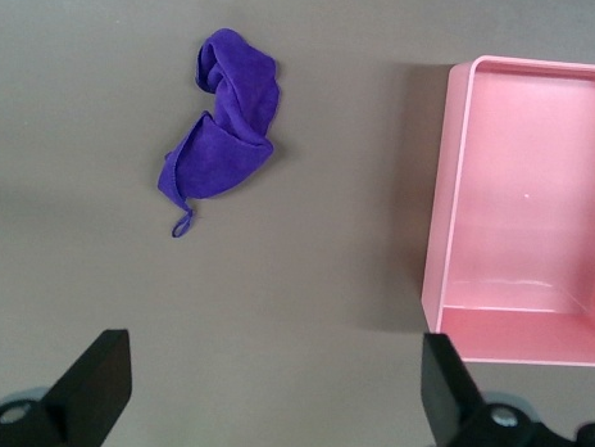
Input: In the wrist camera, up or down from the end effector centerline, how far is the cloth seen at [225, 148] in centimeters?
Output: Up 3.2 centimeters.
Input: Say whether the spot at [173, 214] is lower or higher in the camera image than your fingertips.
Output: Higher.
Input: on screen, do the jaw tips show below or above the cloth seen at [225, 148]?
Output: Below.
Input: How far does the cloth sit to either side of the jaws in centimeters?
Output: Left 8.1 centimeters.
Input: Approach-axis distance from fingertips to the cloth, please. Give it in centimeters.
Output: 37.1 centimeters.
